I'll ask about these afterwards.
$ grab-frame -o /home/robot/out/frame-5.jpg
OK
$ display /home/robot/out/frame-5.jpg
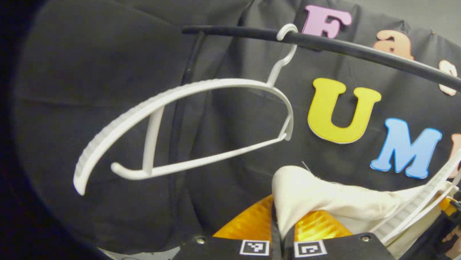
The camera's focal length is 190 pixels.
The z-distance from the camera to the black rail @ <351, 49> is 161 millimeters.
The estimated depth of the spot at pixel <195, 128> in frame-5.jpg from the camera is 999 millimeters.
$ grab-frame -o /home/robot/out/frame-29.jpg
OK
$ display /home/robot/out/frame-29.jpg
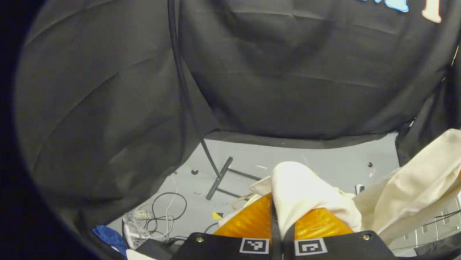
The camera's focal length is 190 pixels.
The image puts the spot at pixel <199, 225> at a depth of 582 millimeters.
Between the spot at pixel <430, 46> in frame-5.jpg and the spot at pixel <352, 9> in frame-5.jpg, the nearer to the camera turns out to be the spot at pixel <430, 46> in frame-5.jpg.
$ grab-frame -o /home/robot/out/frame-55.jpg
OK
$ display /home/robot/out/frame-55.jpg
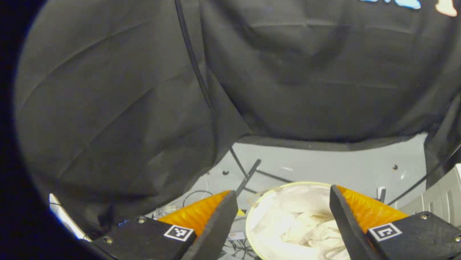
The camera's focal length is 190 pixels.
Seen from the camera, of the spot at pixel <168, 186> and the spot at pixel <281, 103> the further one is the spot at pixel <168, 186>.
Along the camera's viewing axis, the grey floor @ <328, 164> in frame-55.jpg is 641 millimeters out.
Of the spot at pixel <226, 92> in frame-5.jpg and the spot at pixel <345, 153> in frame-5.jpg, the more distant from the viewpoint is the spot at pixel <226, 92> in frame-5.jpg.
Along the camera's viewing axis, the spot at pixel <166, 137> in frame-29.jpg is 720 millimeters out.
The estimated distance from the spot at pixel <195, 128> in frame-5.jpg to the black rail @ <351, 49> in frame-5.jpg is 908 millimeters.
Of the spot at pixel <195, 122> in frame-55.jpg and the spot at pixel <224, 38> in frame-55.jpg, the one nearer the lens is the spot at pixel <224, 38> in frame-55.jpg.
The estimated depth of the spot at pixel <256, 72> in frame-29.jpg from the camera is 527 millimeters.
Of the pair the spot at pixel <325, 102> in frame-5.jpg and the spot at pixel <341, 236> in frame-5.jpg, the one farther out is the spot at pixel <325, 102> in frame-5.jpg.
